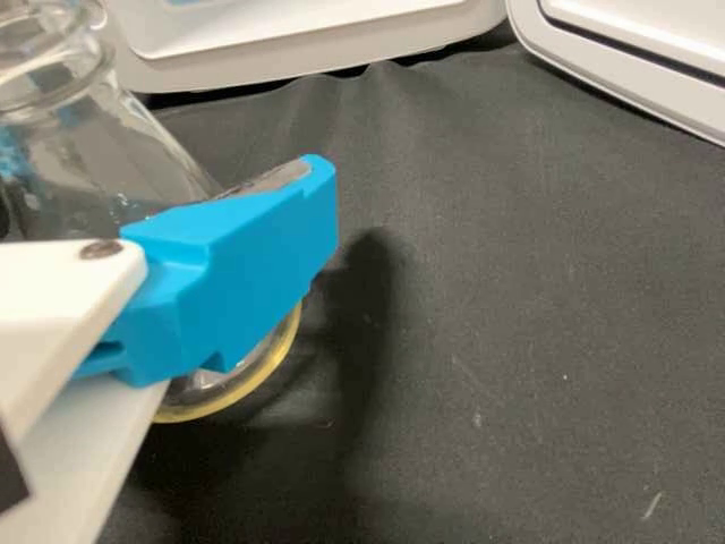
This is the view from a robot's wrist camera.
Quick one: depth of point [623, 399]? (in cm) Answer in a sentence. From the lens, point [623, 399] is about 15.3 centimetres away.
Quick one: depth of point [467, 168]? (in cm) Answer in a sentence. From the lens, point [467, 168] is about 23.6 centimetres away.
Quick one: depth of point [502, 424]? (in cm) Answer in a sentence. From the lens, point [502, 424] is about 15.4 centimetres away.
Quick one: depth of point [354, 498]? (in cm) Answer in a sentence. From the lens, point [354, 498] is about 14.7 centimetres away.
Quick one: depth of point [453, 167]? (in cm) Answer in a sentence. From the lens, point [453, 167] is about 23.8 centimetres away.
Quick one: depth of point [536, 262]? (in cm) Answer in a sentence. From the lens, point [536, 262] is about 19.3 centimetres away.
